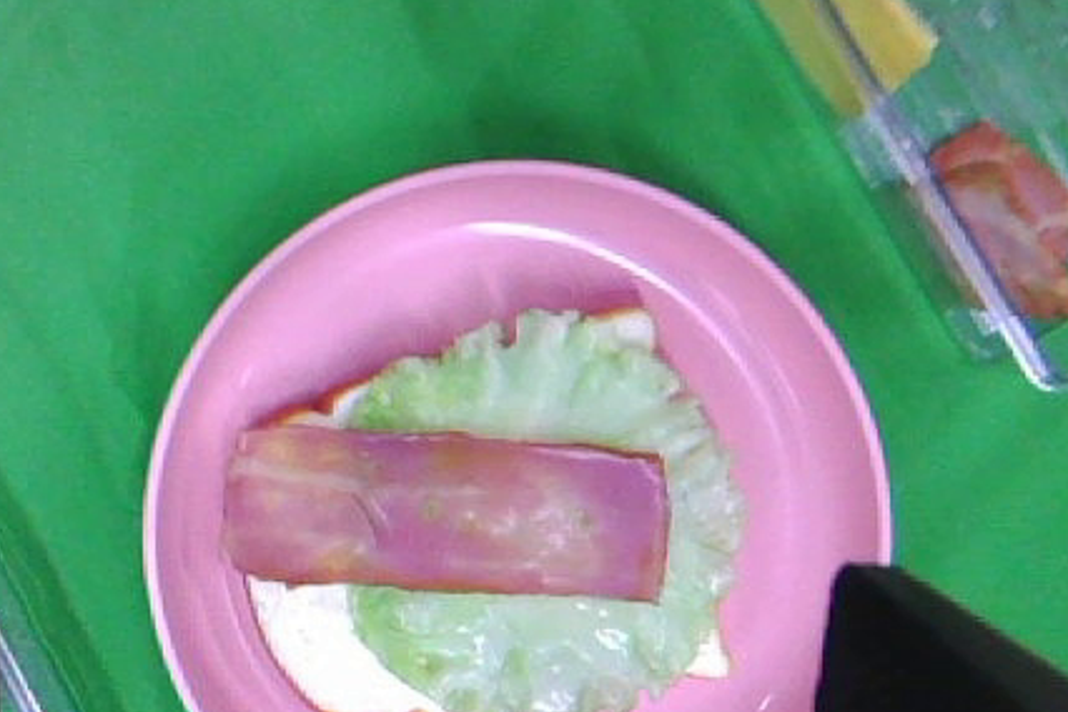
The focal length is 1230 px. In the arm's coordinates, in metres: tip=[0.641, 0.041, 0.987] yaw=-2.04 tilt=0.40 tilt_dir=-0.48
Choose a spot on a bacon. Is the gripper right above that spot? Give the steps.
Bacon: at (447, 515)
Going straight down, the gripper lands at: (380, 479)
Gap right in the image ≈ 0.018 m
Gap up in the image ≈ -0.010 m
Image right, in the arm's axes = (cos(yaw), sin(yaw)) = (cos(-2.04), sin(-2.04)) = (-0.452, -0.892)
Image up, in the arm's axes = (-sin(yaw), cos(yaw)) = (0.892, -0.452)
Move = gap right × image right + gap up × image up = 0.018 × (-0.452, -0.892) + (-0.010) × (0.892, -0.452) = (-0.017, -0.012) m
Goal = tip + move = (0.641, 0.041) + (-0.017, -0.012) = (0.624, 0.029) m
Length of the move = √((-0.017)² + (-0.012)²) = 0.021 m
Lined up (within 0.02 m)? 0.021 ≥ 0.02, so no
